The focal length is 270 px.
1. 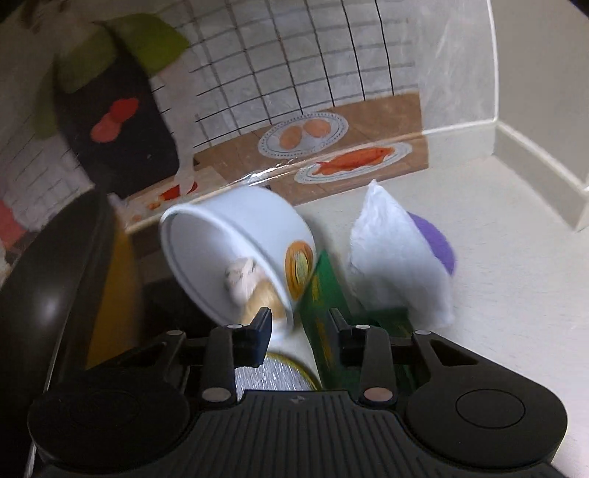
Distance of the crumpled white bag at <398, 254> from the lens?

0.209 m

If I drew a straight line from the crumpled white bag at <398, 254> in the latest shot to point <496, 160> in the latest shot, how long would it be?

0.278 m

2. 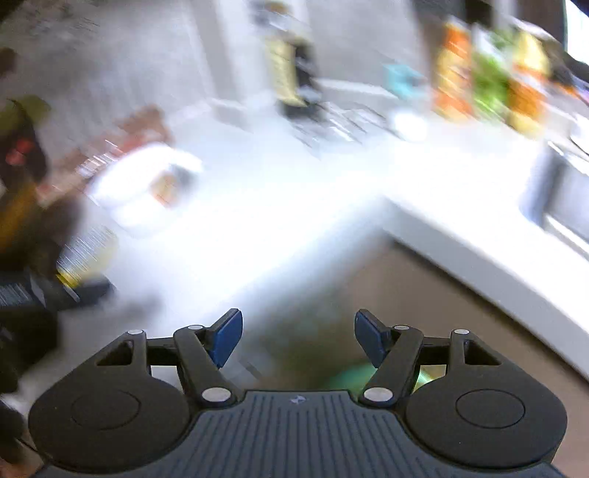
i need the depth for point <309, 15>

0.451 m

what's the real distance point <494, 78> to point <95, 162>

0.949 m

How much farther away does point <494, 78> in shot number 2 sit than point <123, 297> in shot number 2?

0.114 m

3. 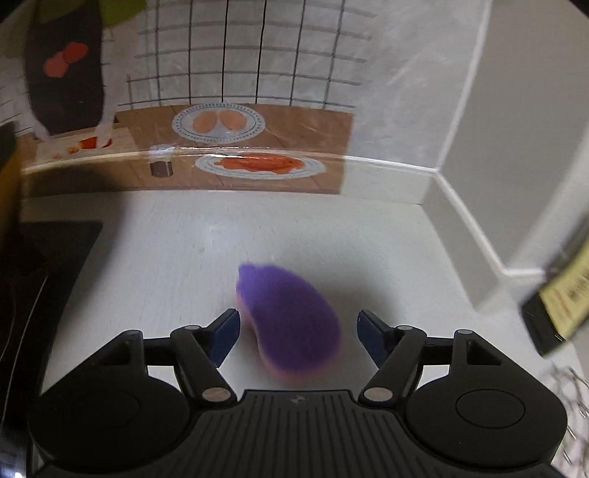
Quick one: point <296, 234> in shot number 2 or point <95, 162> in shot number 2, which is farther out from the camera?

point <95, 162> in shot number 2

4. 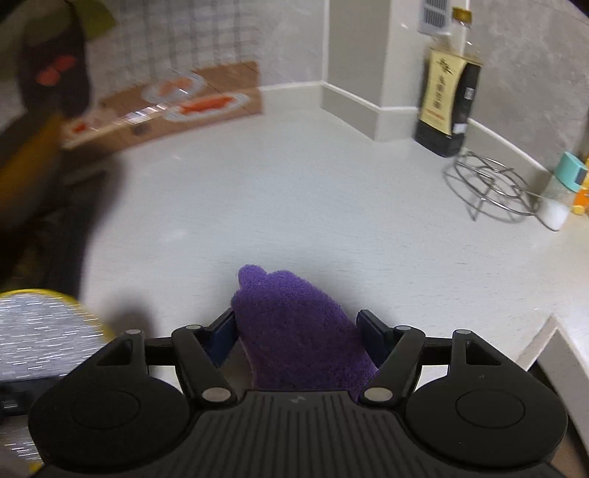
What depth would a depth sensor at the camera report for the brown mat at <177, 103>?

0.434 m

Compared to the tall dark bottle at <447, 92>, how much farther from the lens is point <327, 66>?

0.158 m

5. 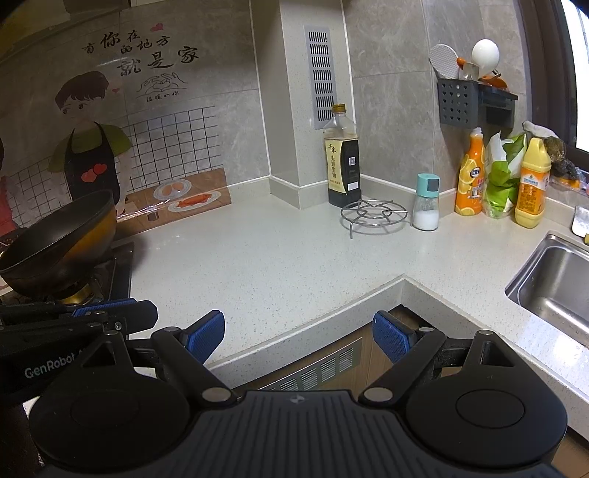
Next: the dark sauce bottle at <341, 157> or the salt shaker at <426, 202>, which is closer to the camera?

the salt shaker

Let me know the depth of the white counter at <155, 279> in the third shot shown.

0.246 m

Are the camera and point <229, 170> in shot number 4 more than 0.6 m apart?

no

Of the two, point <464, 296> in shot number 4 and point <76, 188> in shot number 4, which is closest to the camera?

point <464, 296> in shot number 4

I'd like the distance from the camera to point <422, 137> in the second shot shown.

0.396 m

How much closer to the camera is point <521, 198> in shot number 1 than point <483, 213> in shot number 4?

0.053 m

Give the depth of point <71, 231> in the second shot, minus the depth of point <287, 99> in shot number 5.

-0.230 m

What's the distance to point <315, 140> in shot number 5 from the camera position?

0.694 m

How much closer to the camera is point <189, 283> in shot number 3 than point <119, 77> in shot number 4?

0.094 m

